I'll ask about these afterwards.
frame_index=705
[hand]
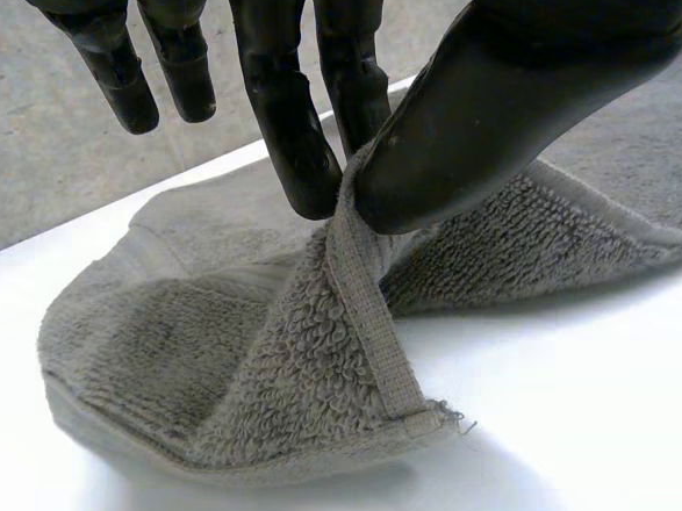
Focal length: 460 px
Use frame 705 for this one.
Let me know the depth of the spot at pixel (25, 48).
20.8 inches.

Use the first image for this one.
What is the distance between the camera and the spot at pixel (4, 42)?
20.3 inches.

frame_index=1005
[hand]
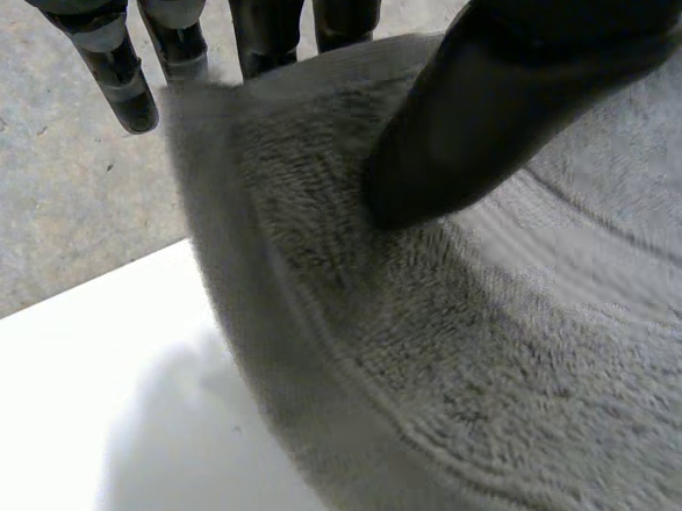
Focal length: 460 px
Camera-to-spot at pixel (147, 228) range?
About 19.4 inches from the camera.

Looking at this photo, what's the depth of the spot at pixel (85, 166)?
Maybe 17.8 inches.

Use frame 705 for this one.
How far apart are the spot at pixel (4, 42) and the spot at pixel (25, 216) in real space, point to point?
It's about 8.0 inches.

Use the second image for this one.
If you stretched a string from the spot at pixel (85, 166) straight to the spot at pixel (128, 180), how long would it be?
It comes to 1.7 inches.

